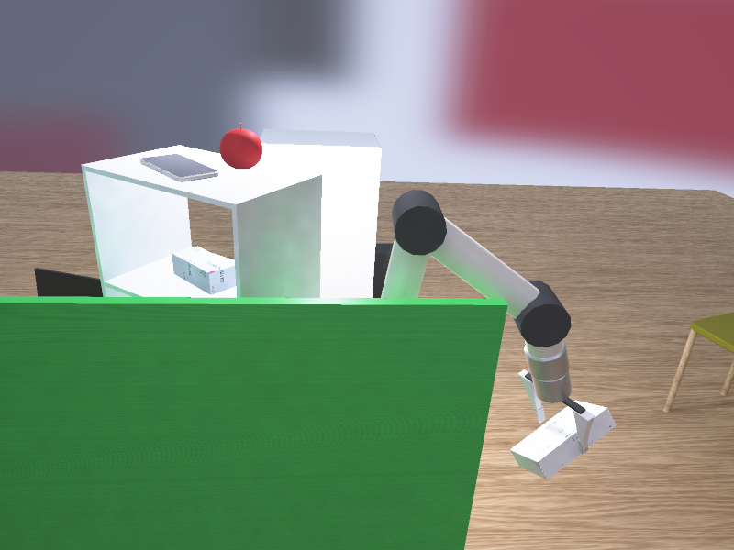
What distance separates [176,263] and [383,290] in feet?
1.282

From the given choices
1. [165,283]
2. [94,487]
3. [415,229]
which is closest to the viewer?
[415,229]

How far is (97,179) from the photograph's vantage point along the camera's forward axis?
36.03 inches

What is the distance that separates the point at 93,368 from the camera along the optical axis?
778 millimetres

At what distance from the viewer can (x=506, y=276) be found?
2.744ft

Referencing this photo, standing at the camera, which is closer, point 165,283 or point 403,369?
point 403,369

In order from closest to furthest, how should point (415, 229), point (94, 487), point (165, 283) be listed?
point (415, 229) < point (94, 487) < point (165, 283)

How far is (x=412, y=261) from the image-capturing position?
0.837 meters

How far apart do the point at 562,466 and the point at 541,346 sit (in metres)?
0.259

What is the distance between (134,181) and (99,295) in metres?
0.710

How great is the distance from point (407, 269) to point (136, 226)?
515 mm

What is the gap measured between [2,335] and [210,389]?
28.2cm

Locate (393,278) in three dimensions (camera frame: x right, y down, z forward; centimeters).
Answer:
(4.0, 0.5, 85.7)

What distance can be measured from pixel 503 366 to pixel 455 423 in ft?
6.618

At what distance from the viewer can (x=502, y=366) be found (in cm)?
280.5

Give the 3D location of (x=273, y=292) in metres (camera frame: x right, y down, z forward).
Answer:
(-0.148, 0.028, 0.879)

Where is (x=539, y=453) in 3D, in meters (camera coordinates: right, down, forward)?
(0.303, 0.313, 0.973)

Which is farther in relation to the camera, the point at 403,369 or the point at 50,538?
the point at 50,538

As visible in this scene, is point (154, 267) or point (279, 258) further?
point (154, 267)

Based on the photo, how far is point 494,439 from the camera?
230.5 centimetres

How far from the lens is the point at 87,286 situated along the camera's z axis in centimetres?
143.5

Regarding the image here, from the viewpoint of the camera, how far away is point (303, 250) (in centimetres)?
92.2

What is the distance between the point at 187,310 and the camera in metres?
0.752
